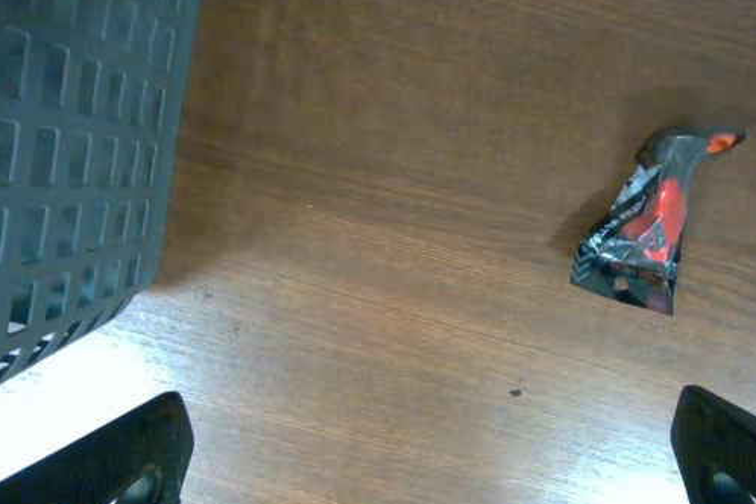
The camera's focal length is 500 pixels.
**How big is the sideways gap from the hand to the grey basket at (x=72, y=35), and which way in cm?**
16.7 cm to the left

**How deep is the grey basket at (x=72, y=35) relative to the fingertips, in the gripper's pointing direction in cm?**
roughly 17.3 cm

